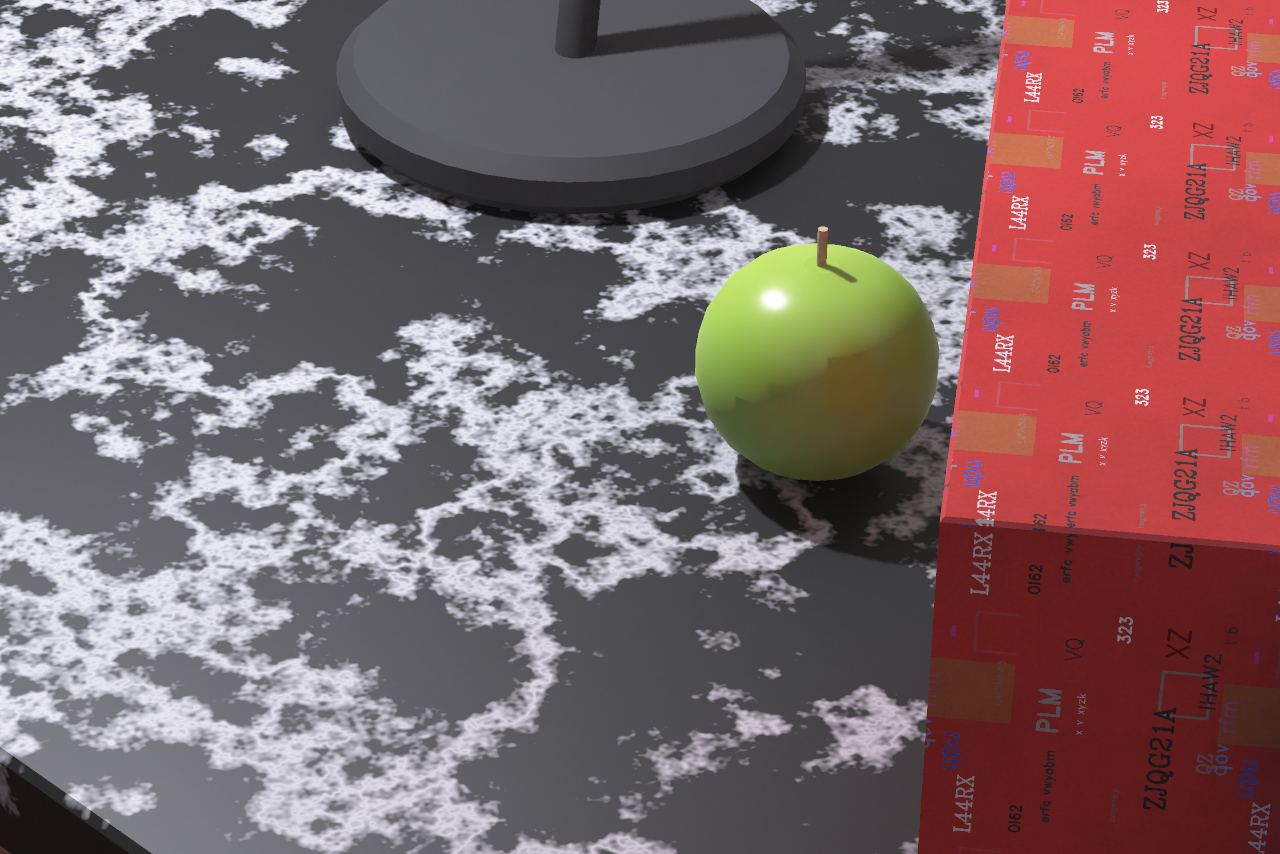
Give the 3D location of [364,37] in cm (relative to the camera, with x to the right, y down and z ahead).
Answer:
(-8.0, -11.4, 114.6)

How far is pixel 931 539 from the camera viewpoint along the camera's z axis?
0.964m

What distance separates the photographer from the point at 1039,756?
2.283 feet

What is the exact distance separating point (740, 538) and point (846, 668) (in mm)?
58

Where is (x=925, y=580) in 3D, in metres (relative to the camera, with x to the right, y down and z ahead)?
(0.069, 0.037, 0.949)

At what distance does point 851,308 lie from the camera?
95.4cm

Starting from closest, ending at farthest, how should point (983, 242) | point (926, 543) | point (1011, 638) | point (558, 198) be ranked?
point (1011, 638)
point (983, 242)
point (926, 543)
point (558, 198)

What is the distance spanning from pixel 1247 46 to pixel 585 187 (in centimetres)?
30.2

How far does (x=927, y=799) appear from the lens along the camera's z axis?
70.4cm

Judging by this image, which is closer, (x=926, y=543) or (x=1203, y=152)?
(x=1203, y=152)

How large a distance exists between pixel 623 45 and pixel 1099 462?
1.574ft

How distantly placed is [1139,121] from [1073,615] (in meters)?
0.150

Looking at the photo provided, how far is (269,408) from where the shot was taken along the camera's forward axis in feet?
3.314

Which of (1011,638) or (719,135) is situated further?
(719,135)

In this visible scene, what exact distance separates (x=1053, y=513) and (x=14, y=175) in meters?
0.511

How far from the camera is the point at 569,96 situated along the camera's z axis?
1.117m

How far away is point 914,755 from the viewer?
89.1cm

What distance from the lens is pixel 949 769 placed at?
2.297 ft

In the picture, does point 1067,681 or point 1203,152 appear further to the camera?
point 1203,152

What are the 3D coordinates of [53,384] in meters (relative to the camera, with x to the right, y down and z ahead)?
(-0.152, -0.011, 1.018)

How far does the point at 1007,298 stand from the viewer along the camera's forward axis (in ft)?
2.406

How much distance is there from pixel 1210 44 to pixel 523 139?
0.313m

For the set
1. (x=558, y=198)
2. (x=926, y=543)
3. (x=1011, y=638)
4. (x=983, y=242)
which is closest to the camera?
(x=1011, y=638)
